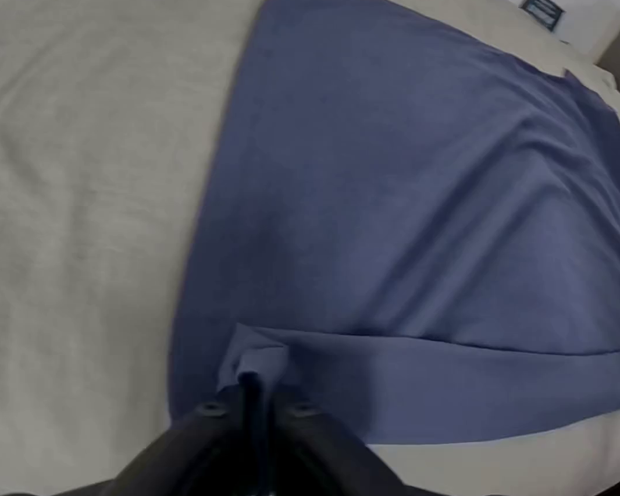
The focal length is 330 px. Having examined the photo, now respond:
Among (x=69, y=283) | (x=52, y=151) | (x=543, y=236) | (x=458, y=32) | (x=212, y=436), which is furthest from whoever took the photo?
(x=458, y=32)

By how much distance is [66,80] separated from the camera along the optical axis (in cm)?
15.6

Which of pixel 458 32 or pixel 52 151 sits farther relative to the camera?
pixel 458 32

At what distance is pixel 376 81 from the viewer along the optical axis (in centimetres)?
23.1

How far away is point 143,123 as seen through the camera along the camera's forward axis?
0.155 m

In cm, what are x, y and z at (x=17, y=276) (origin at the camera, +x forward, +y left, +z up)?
(10.3, 12.5, -1.3)

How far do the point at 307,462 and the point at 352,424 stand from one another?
0.205ft

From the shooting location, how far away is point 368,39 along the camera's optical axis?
0.264 metres

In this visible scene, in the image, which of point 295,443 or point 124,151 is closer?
point 295,443

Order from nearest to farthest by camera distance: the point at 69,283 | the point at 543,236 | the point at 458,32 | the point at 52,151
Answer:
the point at 69,283 < the point at 52,151 < the point at 543,236 < the point at 458,32

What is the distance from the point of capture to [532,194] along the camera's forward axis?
219 mm

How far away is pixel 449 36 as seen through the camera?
33.4 cm

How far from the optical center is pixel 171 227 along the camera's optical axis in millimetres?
135

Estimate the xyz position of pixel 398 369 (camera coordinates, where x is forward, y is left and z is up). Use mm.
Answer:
(135, -40, -52)

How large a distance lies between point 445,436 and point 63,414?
16.4cm

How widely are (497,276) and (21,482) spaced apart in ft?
0.837

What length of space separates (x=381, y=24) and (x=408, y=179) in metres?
0.220

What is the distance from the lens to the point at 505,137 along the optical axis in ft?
0.804

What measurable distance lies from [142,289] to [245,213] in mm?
57

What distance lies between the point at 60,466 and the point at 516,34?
839 millimetres

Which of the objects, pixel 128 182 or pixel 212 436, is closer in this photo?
pixel 212 436

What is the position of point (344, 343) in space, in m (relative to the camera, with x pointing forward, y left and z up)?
(0.134, -0.015, -0.040)

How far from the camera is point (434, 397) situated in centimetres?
13.5
